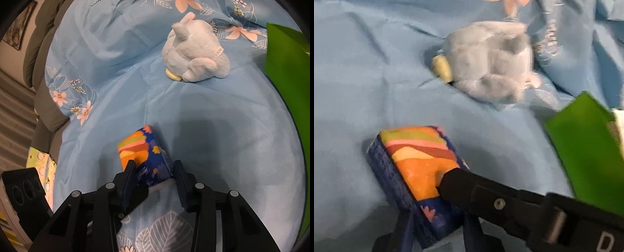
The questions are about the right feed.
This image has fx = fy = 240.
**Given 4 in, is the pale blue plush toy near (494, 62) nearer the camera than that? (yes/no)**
No.

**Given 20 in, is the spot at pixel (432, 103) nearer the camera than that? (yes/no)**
Yes.

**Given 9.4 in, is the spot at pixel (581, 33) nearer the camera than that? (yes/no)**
No.

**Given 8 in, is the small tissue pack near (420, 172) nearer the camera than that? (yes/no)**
Yes.

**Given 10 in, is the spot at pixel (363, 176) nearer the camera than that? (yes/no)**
Yes.

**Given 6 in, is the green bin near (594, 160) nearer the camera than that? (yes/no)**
No.

